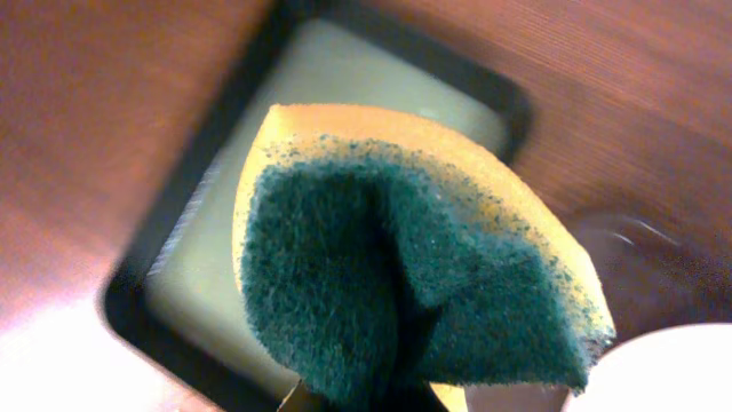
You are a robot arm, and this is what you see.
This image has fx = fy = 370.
* **the small black tray near 343,79 distance from viewpoint:** 274 mm
* **point 205,24 camera distance:** 292 mm
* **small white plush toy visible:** No
* **point 538,77 → point 207,308 length:** 296 mm
